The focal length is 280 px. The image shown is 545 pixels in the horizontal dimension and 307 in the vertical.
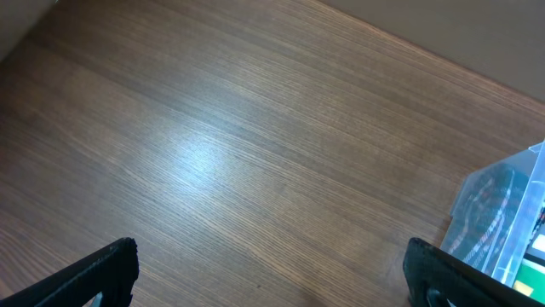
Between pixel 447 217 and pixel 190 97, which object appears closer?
pixel 447 217

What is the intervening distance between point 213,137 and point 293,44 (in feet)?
0.621

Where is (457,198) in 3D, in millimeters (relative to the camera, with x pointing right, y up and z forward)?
(243, -58, 361)

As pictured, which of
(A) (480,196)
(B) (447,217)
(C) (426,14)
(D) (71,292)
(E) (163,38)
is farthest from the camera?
(E) (163,38)

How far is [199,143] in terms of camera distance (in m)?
0.386

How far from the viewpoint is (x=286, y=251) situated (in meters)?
0.348

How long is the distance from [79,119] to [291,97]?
310 millimetres

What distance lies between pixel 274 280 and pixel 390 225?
0.162 meters

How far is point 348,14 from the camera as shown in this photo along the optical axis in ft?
1.435

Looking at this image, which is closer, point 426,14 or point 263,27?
point 426,14

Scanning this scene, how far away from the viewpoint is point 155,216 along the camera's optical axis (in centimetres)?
36.1

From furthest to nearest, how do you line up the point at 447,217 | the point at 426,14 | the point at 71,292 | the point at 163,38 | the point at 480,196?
the point at 163,38 > the point at 426,14 > the point at 447,217 > the point at 480,196 > the point at 71,292

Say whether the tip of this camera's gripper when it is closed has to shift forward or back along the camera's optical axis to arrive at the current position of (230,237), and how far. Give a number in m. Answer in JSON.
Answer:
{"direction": "forward", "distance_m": 0.258}

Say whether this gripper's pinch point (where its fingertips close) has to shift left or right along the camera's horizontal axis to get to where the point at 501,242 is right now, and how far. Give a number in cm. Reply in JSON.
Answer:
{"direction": "right", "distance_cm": 19.2}

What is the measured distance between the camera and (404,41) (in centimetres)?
42.4

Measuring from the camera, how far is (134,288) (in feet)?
1.110

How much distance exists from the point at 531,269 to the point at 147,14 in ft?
1.916

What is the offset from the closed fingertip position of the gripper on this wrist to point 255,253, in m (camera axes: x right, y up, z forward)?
(-0.022, -0.091, 0.252)

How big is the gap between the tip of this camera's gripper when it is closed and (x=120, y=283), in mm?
48

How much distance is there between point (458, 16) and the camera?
36.4 centimetres

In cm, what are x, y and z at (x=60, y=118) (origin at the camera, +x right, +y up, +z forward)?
(-31.0, 5.3, 39.9)

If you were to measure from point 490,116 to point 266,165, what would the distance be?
0.328 m

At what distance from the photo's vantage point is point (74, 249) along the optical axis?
0.351 metres

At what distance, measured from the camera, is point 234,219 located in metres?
0.358

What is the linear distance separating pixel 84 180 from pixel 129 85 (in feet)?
0.488

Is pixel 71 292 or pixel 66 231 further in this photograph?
pixel 66 231

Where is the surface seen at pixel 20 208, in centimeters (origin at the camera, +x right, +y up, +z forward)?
(-33.9, -7.2, 36.6)
